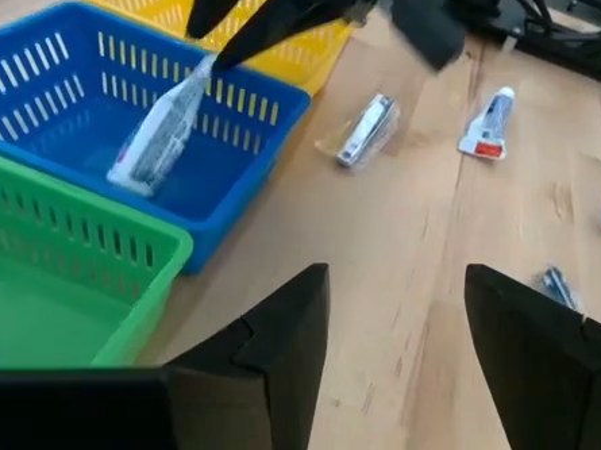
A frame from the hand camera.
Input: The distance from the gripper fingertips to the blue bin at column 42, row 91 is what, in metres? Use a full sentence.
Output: From the fingertips, the distance to the blue bin at column 42, row 91 comes to 0.25 m.
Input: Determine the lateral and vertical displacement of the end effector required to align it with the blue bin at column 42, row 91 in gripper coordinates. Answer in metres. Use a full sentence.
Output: It's 0.19 m to the left and 0.04 m up in the gripper's frame.
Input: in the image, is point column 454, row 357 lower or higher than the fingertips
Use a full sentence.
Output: Point column 454, row 357 is lower in the image.
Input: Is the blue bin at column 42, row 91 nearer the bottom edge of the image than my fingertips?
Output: No.
